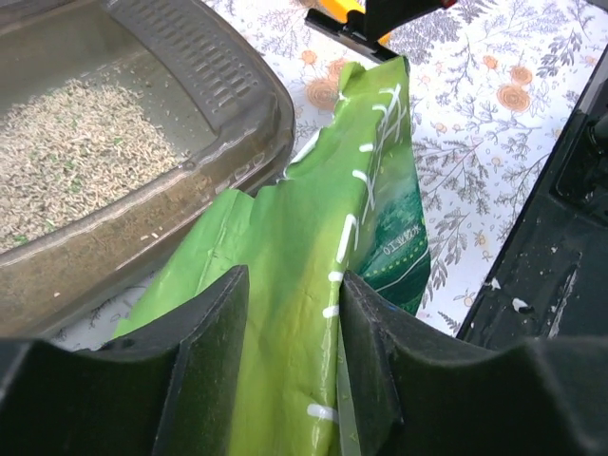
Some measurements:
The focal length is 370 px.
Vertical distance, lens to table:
12.4in
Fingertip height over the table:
6.7in
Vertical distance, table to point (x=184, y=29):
3.1in
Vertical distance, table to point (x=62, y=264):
3.6in
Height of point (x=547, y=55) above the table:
0.0in
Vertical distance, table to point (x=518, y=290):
0.0in
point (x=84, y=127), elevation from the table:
1.0in
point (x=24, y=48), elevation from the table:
1.8in
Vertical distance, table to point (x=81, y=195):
0.8in
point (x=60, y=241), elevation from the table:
4.0in
